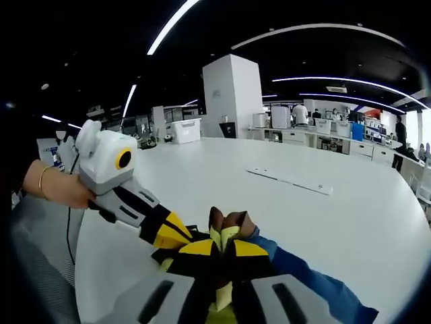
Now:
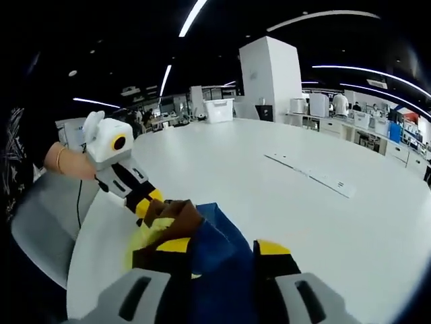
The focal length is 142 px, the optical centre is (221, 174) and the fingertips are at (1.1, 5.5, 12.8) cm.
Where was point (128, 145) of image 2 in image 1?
[132, 163]
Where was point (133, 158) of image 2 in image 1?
[136, 180]
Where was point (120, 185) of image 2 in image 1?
[129, 211]
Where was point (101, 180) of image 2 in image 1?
[103, 207]
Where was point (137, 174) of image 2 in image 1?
[146, 197]
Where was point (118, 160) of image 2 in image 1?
[121, 182]
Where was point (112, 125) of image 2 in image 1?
[116, 136]
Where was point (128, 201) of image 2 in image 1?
[142, 230]
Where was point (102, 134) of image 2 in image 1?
[103, 148]
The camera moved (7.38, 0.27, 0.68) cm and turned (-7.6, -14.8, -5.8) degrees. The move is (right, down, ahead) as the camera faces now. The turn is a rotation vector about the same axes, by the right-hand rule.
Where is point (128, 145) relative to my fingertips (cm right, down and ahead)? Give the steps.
Match in image 1: (132, 163)
Lens distortion: too large to triangulate
Depth ≈ 18.2 cm
Right of the camera ≈ -14.3 cm
Down from the camera ≈ -4.4 cm
Offset = (right, down, depth) − fingertips = (-14.3, -4.4, 18.2) − (1.1, 5.5, 12.8) = (-15.4, -9.9, 5.4) cm
If I closed now, would that point be between the fingertips? no
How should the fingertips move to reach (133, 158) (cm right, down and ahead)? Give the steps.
Match in image 1: (136, 180)
Lens distortion: too large to triangulate
Depth ≈ 21.2 cm
Right of the camera ≈ -15.2 cm
Down from the camera ≈ -2.7 cm
Offset = (right, down, depth) − fingertips = (-15.2, -2.7, 21.2) − (1.1, 5.5, 12.8) = (-16.3, -8.2, 8.4) cm
If I closed now, would that point be between the fingertips? no
